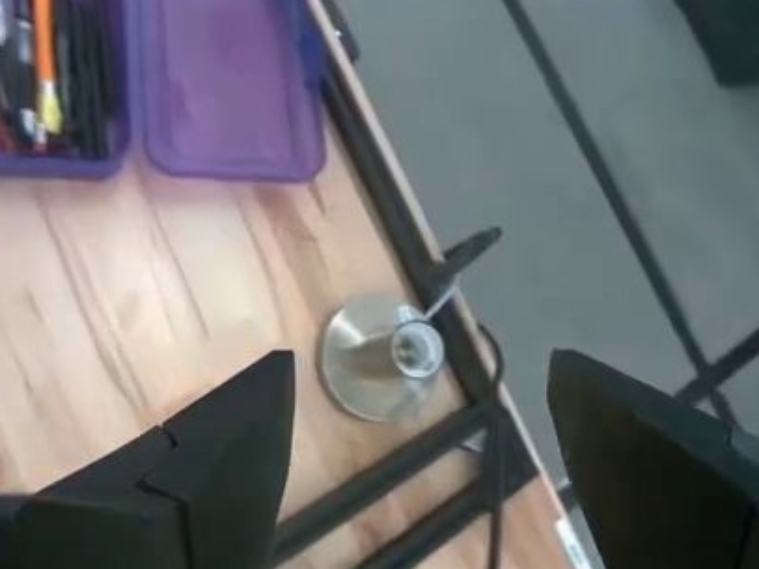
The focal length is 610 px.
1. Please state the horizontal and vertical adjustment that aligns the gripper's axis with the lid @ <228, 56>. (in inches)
4.9in left / 1.7in up
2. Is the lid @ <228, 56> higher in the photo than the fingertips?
Yes
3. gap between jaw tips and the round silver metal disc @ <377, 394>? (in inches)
Approx. 14.1in
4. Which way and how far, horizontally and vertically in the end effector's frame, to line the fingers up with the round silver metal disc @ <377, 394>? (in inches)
0.2in left / 7.7in down
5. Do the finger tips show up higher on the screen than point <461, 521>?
Yes
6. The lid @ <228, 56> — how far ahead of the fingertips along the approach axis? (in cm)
Approx. 42.7cm
